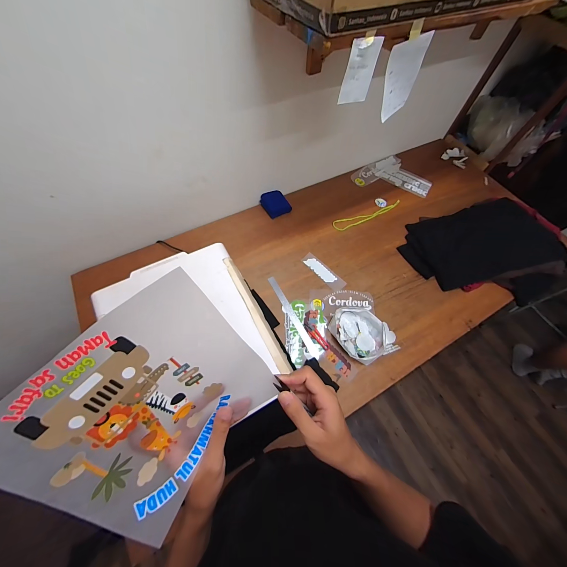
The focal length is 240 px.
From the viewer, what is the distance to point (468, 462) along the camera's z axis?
139.6 centimetres

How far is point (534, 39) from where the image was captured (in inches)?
41.29

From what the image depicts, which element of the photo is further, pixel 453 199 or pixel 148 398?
pixel 453 199

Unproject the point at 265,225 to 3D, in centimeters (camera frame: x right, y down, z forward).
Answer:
(-7.9, -26.1, 107.7)

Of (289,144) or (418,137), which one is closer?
(289,144)

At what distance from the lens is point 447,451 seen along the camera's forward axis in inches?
55.26

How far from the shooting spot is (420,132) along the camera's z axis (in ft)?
4.33

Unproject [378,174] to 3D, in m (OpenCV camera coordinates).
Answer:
(0.501, -0.579, 1.276)

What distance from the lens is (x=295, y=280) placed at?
958mm

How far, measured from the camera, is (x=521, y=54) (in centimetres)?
112.3

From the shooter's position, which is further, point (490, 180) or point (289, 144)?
point (490, 180)

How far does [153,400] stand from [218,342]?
8.7 cm

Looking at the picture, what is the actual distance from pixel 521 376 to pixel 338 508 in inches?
79.40

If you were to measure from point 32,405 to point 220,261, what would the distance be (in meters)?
0.60

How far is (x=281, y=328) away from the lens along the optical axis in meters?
0.86

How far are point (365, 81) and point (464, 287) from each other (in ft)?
2.75

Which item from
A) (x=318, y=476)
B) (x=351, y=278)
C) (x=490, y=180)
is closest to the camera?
(x=318, y=476)

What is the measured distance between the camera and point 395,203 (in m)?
1.18

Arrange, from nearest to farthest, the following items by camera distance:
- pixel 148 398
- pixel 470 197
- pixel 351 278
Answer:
pixel 148 398 → pixel 351 278 → pixel 470 197

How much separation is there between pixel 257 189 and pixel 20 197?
0.76 meters

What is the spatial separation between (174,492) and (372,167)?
1467 mm

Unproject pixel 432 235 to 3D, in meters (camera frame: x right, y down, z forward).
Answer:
(0.627, -0.203, 1.018)

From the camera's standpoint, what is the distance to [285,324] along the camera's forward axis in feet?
2.86
